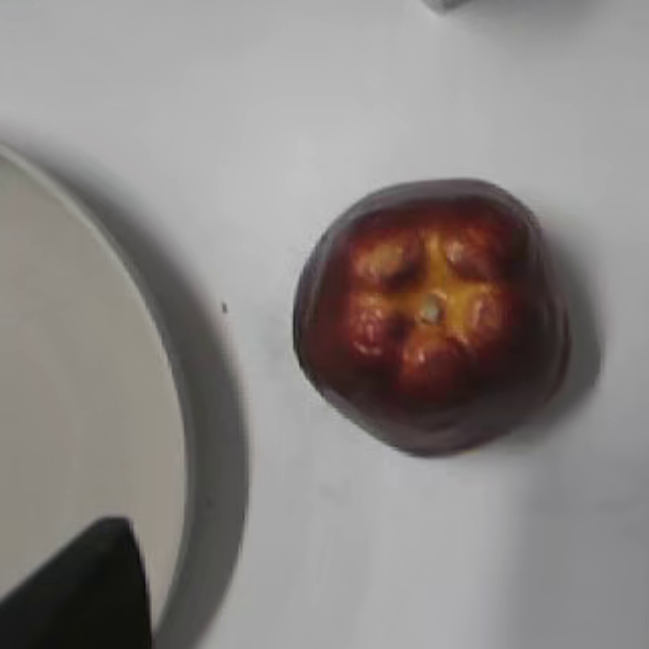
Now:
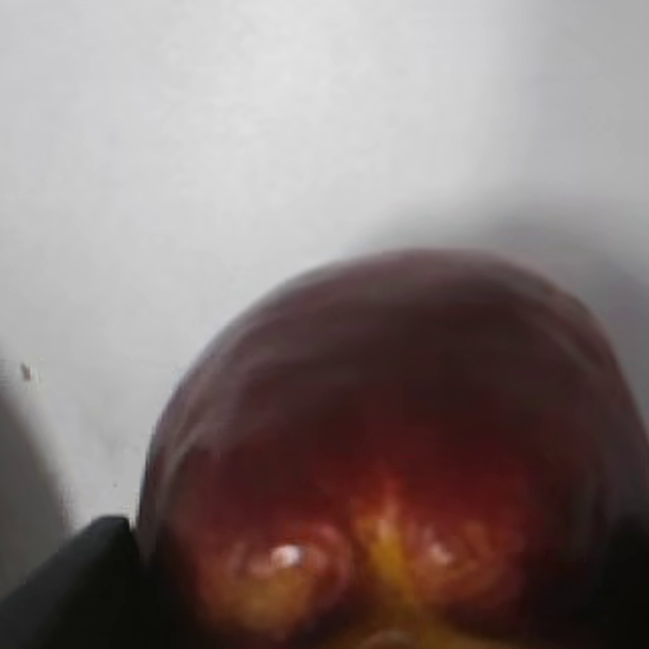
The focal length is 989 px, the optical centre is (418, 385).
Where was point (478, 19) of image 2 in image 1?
[497, 66]
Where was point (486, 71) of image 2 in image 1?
[504, 97]
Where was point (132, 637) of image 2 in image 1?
on the gripper
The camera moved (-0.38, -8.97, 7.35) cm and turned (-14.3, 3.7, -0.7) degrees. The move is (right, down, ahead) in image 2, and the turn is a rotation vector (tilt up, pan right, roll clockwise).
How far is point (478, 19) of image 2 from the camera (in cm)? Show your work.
Match in image 1: (497, 66)
Lens distortion: small
With the camera's turn undone = (497, 66) rotated by (14.3, -3.7, 0.7) degrees = (444, -235)
Shift in y = -235 - 19 = -254 px
Pixels from centre = -235 - 385 = -620 px
Depth = (focal length * move down - pixels from centre * move ahead) / shift = (989 * (-8.97) - (-620) * 7.35) / (-254) = (-8871.33 - (-4557)) / (-254) = -4314.33 / (-254) = 17.0 cm
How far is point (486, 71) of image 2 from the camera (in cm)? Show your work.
Match in image 1: (504, 97)
Lens distortion: small
With the camera's turn undone = (504, 97) rotated by (14.3, -3.7, 0.7) degrees = (451, -196)
Shift in y = -196 - 71 = -267 px
Pixels from centre = -196 - 385 = -581 px
Depth = (focal length * move down - pixels from centre * move ahead) / shift = (989 * (-8.97) - (-581) * 7.35) / (-267) = (-8871.33 - (-4270.35)) / (-267) = -4600.98 / (-267) = 17.2 cm
